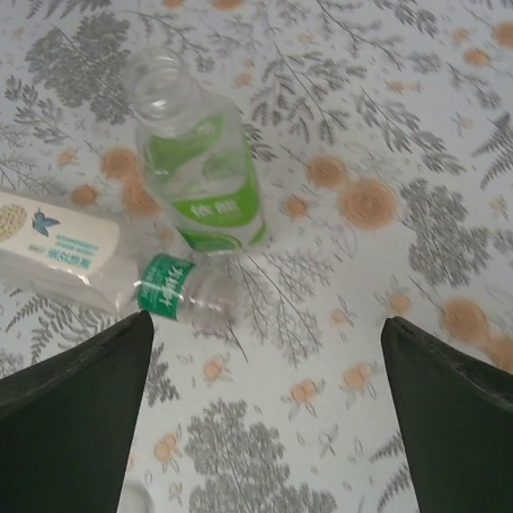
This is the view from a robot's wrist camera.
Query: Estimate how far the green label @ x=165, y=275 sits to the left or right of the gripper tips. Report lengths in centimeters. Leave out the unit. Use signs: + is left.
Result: +6.6
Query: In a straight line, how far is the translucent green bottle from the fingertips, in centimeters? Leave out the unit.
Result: 10.5
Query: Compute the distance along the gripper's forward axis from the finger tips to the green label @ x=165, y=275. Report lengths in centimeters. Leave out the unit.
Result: 9.6
